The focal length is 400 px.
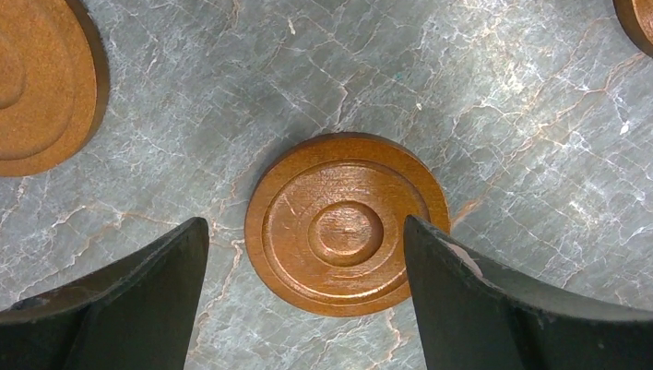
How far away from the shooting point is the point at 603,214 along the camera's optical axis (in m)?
0.227

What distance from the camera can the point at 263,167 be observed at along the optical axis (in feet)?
0.683

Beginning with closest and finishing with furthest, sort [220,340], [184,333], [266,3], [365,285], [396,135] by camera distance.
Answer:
[184,333] < [266,3] < [396,135] < [365,285] < [220,340]

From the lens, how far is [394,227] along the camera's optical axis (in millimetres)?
213

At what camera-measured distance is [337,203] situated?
208mm

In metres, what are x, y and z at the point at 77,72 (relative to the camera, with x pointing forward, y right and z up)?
(0.173, -0.113, 0.051)

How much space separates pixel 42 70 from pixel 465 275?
0.641ft

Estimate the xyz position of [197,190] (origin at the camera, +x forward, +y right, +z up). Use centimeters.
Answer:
(21.2, -6.9, -0.3)

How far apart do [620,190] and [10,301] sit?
14.20 inches

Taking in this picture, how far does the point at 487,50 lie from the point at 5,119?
0.763ft

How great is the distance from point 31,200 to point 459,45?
237 millimetres

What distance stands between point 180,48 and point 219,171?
63 mm

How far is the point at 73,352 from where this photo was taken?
63 mm

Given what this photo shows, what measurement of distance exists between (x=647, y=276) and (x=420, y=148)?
166 millimetres

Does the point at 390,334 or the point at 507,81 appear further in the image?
the point at 390,334

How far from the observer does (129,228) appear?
219 mm

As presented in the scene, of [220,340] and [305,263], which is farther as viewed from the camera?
[220,340]

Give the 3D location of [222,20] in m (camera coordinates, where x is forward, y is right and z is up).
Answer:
(0.178, -0.048, 0.075)

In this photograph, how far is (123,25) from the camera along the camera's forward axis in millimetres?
177

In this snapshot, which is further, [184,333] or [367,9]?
[367,9]

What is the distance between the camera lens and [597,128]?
0.207m

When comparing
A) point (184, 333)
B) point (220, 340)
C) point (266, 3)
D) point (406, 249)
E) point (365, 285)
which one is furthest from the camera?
point (220, 340)

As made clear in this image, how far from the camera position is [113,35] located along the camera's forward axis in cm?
17.9
